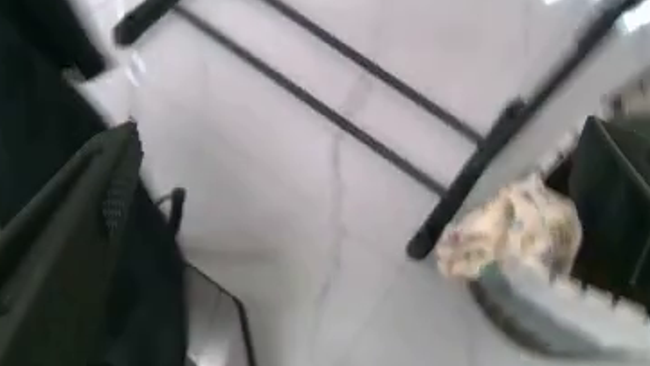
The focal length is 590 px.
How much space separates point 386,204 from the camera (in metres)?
1.106

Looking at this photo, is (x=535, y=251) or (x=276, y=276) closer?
(x=535, y=251)

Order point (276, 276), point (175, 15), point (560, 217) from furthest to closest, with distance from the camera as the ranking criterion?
point (175, 15) > point (276, 276) > point (560, 217)

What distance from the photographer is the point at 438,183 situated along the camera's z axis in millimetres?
1130

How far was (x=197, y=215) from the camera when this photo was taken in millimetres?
1052

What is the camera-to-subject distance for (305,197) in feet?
3.582

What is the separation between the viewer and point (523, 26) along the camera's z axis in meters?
1.288

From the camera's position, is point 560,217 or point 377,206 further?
point 377,206

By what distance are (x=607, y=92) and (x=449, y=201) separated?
18.34 inches

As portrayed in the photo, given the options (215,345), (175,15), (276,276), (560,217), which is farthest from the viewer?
(175,15)

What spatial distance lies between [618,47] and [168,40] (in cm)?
98.5

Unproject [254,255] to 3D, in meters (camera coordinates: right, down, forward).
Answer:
(-0.126, 0.127, 1.044)

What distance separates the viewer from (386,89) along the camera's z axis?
1189 millimetres

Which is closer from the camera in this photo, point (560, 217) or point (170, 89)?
point (560, 217)

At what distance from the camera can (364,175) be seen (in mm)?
1120

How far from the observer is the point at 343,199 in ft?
3.605

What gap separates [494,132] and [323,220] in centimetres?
39.1

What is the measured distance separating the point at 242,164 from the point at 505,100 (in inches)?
22.15

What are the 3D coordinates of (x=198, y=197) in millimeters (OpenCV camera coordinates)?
(-231, 25, 1065)

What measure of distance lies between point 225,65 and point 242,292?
45.5cm

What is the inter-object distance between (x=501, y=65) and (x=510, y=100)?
85 mm

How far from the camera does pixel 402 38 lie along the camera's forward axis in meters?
1.240

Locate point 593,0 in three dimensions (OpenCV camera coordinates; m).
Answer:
(0.621, -0.422, 1.334)
